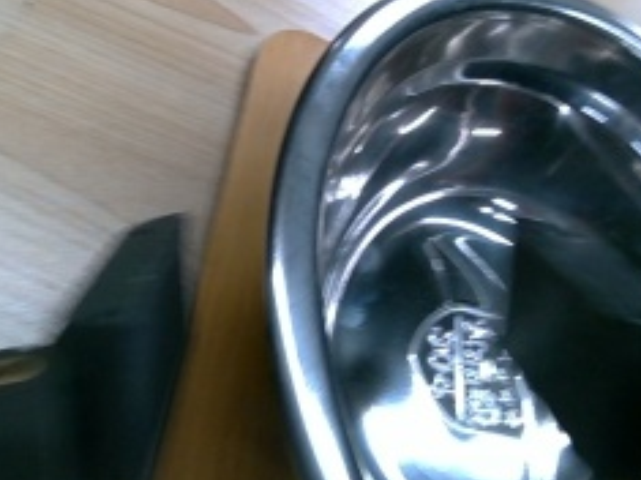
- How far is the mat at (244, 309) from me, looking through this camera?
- 119 millimetres from the camera.
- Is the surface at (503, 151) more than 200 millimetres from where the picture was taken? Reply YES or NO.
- NO
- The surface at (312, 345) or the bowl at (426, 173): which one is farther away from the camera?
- Farther: the bowl at (426, 173)
